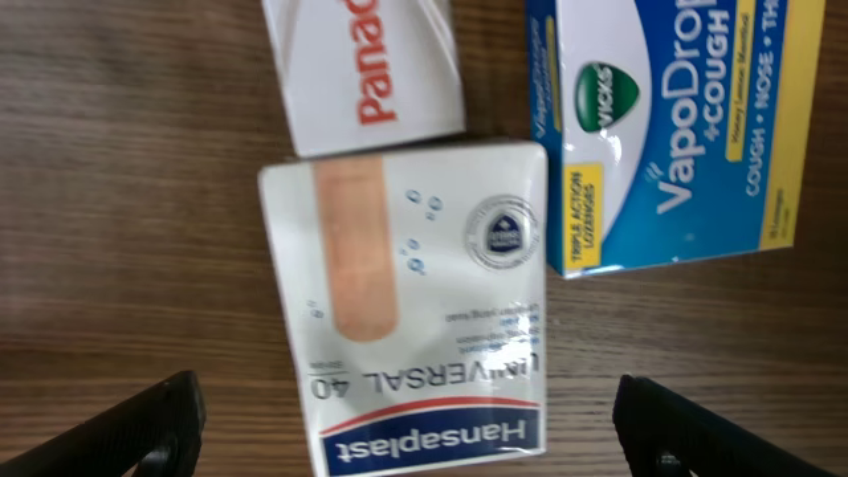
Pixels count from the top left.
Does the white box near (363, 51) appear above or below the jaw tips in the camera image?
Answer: Above
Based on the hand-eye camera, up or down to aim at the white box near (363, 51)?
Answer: Up
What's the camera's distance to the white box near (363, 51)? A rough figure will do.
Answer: 12 cm
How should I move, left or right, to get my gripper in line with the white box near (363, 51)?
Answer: Left
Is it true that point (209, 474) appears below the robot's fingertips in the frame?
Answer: Yes
